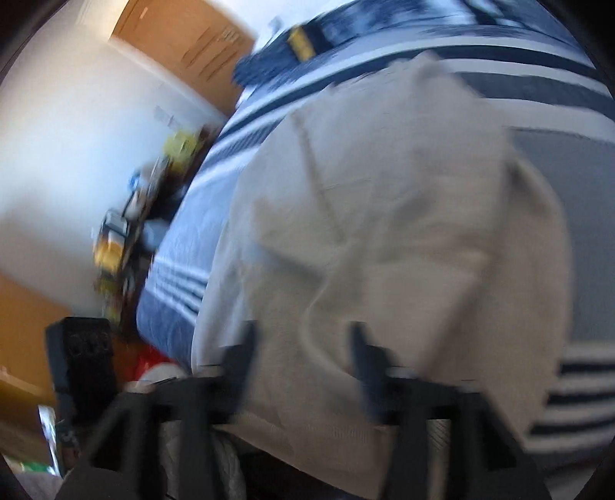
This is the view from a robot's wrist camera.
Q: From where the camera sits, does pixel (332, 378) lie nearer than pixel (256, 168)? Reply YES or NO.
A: YES
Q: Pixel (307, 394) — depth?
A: 16.8 centimeters
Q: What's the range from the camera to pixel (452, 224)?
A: 14.3 centimeters
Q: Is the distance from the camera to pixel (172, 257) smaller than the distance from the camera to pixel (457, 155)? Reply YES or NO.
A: NO
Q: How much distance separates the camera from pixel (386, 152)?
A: 21.9 centimeters
